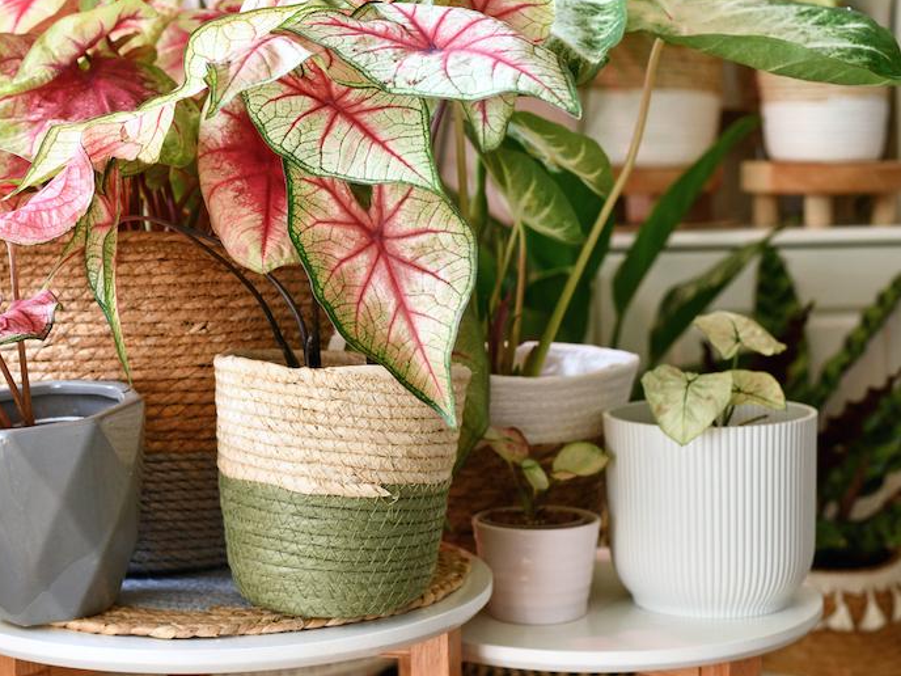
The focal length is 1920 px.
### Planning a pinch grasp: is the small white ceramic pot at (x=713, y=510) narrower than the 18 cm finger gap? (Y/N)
Y.

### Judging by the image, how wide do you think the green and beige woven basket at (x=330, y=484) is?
15 cm.

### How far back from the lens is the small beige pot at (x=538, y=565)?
132 cm.

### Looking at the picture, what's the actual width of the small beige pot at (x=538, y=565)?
8 cm.

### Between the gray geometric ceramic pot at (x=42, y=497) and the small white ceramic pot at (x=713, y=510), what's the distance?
45 cm.

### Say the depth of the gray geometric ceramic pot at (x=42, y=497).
118 cm.

